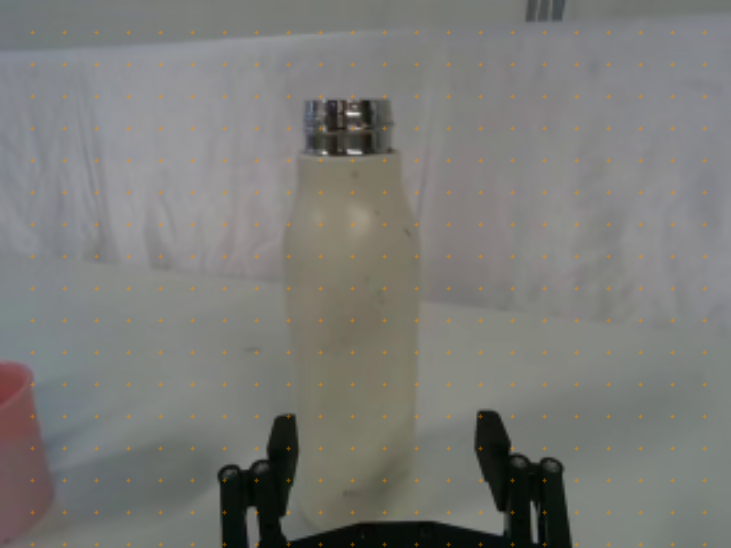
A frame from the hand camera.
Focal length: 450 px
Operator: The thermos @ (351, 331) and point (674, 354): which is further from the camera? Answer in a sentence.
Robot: That's point (674, 354).
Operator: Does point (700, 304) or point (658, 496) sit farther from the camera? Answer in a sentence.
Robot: Point (700, 304) is further.
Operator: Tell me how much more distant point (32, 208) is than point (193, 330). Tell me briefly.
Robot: By about 28.7 centimeters.
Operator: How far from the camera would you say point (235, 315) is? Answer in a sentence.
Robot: It's 51.9 centimeters away.
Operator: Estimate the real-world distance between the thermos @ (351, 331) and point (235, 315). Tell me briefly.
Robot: Close to 34.0 centimeters.
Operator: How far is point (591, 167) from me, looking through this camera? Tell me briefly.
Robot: About 50.1 centimeters.
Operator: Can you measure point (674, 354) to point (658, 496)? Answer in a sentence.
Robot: The distance is about 19.9 centimeters.
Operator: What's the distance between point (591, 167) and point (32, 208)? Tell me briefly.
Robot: About 87.3 centimeters apart.
